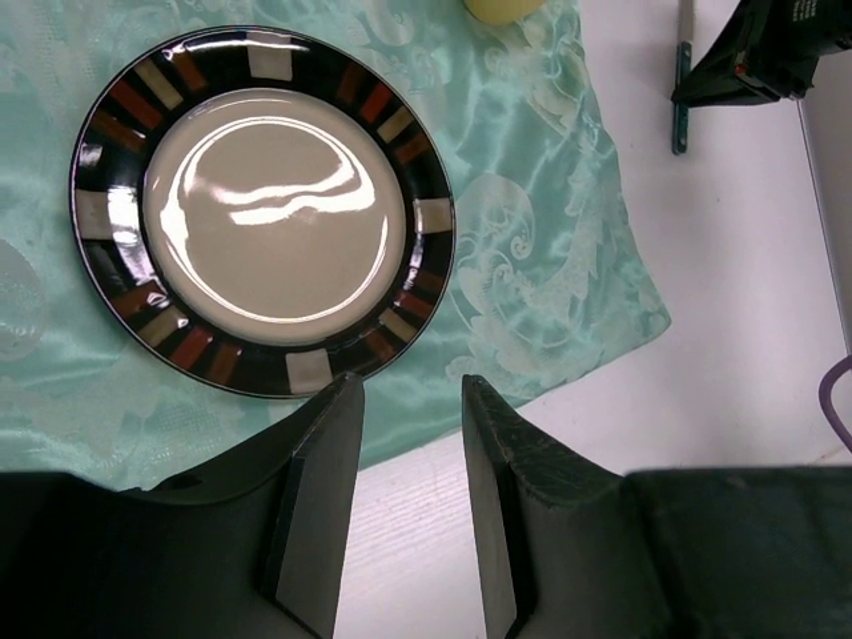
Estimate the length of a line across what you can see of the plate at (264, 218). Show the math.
Actual span ≈ 22.3 cm
Edges: (85, 264), (437, 155)
Span in pixels = √((437 - 85)² + (264 - 155)²) = 368 px
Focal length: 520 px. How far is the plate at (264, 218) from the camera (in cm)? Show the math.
Depth = focal length × actual span / span in pixels = 520 × 22.3 / 368 = 31.5 cm
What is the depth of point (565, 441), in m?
0.422
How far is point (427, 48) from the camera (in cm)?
38.0
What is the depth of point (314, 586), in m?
0.091
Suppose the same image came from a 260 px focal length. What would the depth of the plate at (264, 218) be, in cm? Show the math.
Depth = focal length × actual span / span in pixels = 260 × 22.3 / 368 = 15.8 cm
